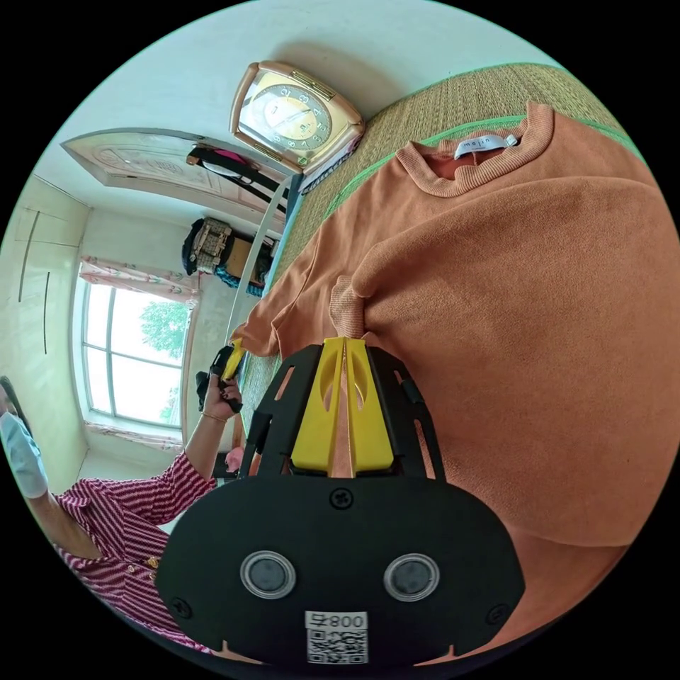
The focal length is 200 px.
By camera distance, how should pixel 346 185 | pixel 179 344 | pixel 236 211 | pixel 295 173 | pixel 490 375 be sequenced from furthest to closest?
1. pixel 179 344
2. pixel 236 211
3. pixel 295 173
4. pixel 346 185
5. pixel 490 375

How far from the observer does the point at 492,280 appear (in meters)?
0.096

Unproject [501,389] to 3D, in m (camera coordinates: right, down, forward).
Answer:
(0.097, 0.024, 0.091)

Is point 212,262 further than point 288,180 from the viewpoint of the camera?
Yes

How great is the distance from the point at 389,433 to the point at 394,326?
0.329 feet

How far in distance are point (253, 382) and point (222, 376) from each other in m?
0.105

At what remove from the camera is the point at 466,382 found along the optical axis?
109mm

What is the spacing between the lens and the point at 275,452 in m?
0.061

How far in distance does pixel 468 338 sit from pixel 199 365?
2636 mm

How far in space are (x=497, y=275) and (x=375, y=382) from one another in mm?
102

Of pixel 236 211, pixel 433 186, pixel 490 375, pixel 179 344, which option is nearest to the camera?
pixel 490 375

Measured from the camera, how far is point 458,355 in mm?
115

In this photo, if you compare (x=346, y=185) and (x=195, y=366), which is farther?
(x=195, y=366)

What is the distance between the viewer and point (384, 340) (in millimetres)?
162

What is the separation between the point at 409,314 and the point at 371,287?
3.5cm

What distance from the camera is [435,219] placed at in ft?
0.344

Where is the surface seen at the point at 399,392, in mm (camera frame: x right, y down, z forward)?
(28, 19, 84)

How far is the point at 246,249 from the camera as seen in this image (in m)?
1.544

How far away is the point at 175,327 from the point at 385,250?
2.597m

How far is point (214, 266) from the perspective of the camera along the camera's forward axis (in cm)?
135.2

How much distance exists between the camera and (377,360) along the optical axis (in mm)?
101

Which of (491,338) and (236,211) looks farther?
(236,211)

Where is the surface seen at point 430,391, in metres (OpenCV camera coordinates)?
(0.065, 0.030, 0.128)
